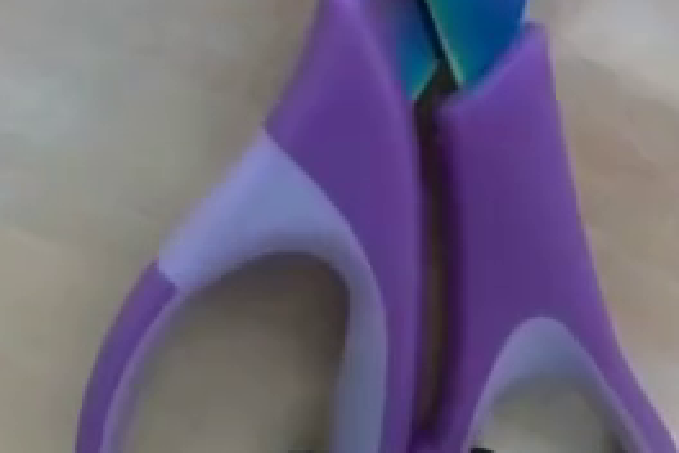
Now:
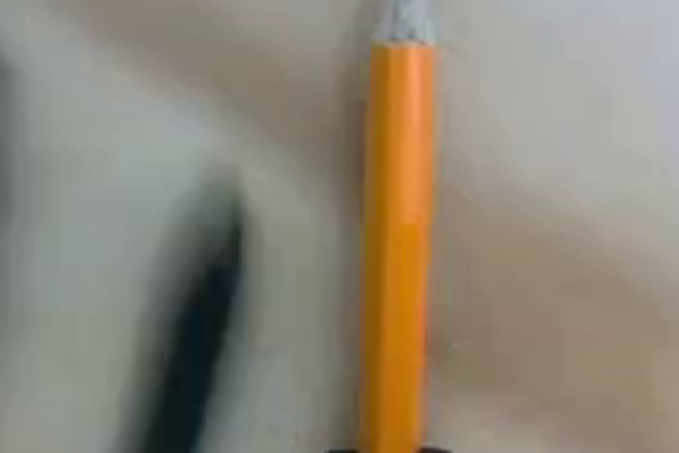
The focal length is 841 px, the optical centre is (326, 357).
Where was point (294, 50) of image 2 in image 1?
out of view
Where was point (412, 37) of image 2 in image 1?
out of view
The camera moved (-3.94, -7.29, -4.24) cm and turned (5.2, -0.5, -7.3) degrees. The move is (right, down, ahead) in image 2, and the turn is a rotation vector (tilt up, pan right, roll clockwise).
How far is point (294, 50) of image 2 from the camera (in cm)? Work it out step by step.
In image 1: out of view, so can't triangulate
Estimated depth: about 9.8 cm
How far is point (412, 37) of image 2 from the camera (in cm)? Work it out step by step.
In image 1: out of view, so can't triangulate
Estimated depth: about 9.6 cm
